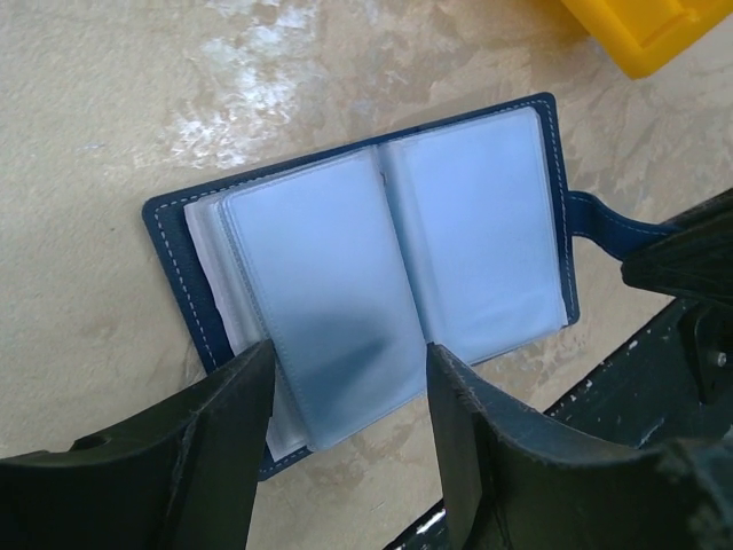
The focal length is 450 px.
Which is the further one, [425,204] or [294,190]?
[425,204]

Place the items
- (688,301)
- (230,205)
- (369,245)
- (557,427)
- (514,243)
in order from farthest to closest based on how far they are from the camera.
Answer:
(688,301) > (514,243) > (369,245) > (230,205) > (557,427)

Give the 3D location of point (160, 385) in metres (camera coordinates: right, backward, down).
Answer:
(-0.069, -0.145, 0.035)

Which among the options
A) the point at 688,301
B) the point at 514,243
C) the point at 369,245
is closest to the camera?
the point at 369,245

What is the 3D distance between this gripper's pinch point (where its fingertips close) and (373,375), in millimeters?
20

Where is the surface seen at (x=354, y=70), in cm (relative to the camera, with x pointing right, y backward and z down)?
(-0.7, -16.3, -7.6)

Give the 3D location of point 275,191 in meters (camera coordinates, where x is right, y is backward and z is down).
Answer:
(-0.031, -0.139, -0.027)

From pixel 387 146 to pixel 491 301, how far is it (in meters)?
0.075

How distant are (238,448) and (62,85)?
0.110 m

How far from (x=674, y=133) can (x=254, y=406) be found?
28.2cm

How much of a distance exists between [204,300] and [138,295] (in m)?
0.020

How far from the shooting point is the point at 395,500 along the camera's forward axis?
197 mm

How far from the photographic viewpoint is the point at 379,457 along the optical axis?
190 mm

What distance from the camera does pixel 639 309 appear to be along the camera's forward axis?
268 mm

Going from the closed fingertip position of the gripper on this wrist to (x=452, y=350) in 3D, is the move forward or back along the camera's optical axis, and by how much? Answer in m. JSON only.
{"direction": "forward", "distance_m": 0.029}

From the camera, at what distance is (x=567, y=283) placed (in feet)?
0.642

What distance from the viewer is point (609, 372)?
258mm

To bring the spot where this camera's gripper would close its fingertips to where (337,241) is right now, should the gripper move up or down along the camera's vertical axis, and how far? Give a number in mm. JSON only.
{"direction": "up", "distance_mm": 37}

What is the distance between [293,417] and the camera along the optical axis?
15.5 cm

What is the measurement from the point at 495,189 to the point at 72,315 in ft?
0.495

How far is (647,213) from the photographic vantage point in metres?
0.260

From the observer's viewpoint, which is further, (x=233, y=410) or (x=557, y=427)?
(x=233, y=410)

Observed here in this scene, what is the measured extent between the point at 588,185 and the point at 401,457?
0.166m

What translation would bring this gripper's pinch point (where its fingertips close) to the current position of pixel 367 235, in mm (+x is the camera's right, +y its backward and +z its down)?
(6, -7, -39)

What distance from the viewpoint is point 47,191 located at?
12.4 cm

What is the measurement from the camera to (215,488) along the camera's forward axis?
0.090m
